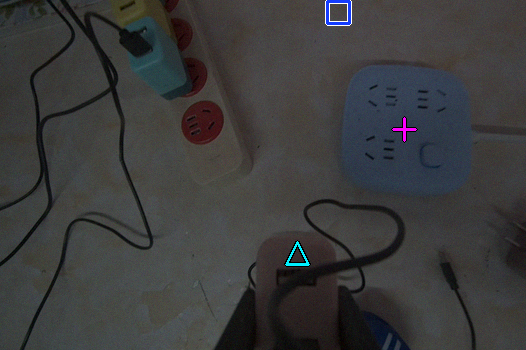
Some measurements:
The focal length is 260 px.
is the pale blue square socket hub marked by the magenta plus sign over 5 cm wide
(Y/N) Y
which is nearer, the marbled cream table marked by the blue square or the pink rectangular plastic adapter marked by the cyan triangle pink rectangular plastic adapter
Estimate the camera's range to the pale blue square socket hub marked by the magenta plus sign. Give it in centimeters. 20.9
